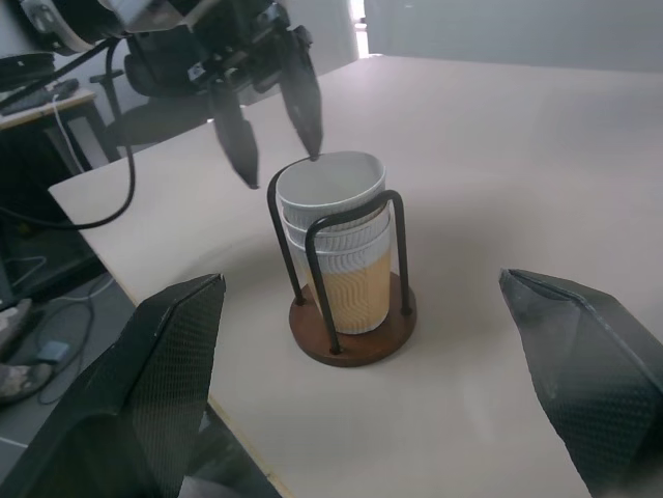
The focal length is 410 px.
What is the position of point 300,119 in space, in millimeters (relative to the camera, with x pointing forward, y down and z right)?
(270, -85, -17)

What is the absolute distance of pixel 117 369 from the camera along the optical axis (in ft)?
0.203

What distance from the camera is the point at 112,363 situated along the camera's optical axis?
0.206 feet

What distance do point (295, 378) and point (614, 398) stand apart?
0.825 feet

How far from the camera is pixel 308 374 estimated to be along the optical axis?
0.973 ft

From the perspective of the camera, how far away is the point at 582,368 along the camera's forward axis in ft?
0.232

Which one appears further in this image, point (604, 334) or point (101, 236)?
point (101, 236)

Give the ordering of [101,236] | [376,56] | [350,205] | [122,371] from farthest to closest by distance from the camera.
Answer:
[376,56], [101,236], [350,205], [122,371]

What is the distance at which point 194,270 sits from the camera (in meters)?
0.417

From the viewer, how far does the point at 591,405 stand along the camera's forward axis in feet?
0.227

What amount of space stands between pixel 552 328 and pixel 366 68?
37.55 inches

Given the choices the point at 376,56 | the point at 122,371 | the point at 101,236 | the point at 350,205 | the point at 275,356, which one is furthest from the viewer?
the point at 376,56

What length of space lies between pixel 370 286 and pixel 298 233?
0.063 m

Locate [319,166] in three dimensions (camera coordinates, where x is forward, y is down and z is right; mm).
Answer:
(278, -56, -4)

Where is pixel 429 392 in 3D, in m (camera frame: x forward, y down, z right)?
(0.270, 0.095, 0.068)

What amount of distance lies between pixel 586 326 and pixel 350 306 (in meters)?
0.218

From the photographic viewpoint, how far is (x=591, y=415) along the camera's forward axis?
6.9 centimetres

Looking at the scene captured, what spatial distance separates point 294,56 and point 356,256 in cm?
12.7

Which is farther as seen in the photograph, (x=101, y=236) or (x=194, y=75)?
(x=101, y=236)

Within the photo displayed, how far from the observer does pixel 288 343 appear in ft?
1.050

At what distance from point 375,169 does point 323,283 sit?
81mm

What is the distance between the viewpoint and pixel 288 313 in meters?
0.345

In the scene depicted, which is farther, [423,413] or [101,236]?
[101,236]
